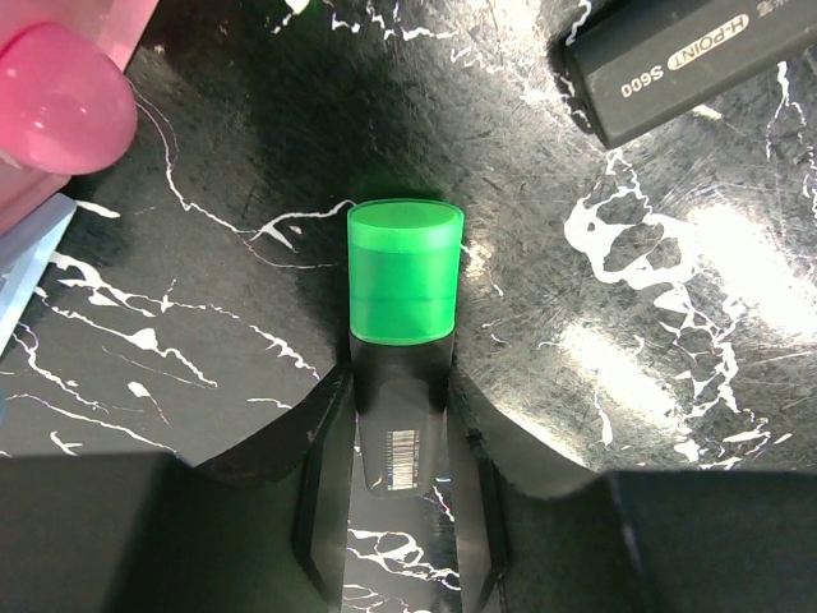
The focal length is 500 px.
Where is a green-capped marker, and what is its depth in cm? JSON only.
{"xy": [404, 242], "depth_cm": 10.4}
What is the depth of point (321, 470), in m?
0.075
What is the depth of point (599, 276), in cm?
13.7
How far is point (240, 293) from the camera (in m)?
0.132
